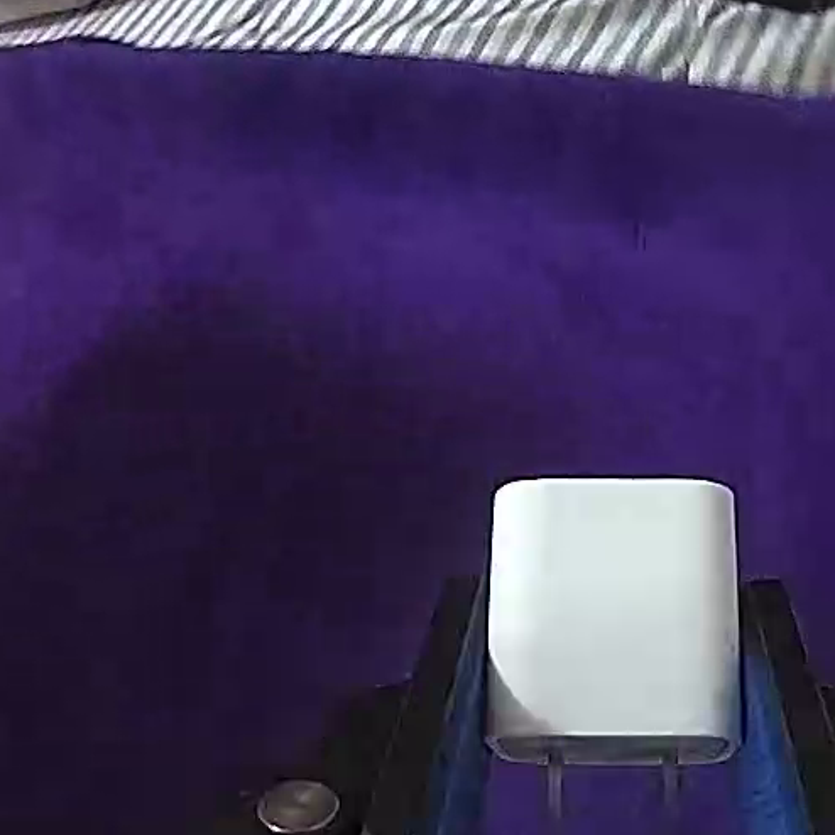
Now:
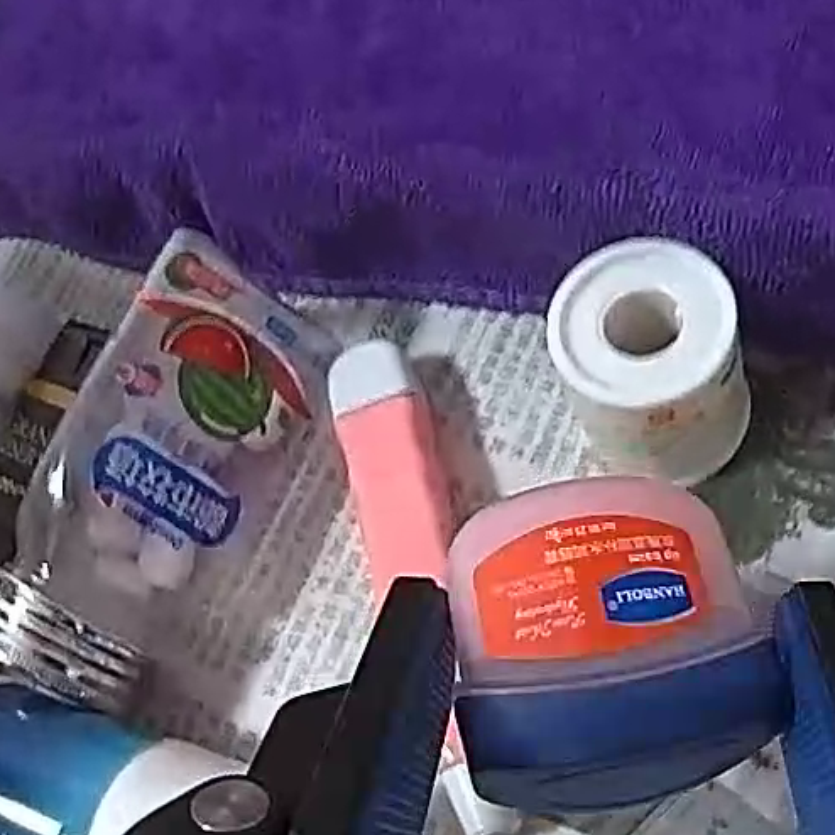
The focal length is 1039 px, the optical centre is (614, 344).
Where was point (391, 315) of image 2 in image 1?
out of view
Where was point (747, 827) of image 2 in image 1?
out of view
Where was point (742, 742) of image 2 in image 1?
on the gripper
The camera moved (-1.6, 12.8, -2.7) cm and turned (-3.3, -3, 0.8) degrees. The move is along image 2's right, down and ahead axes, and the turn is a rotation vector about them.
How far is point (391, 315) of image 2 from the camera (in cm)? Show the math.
Match in image 1: out of view, so can't triangulate
Depth by eye ≈ 19.8 cm
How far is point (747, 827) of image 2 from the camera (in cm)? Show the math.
Match in image 1: out of view, so can't triangulate
Depth by eye ≈ 14.0 cm
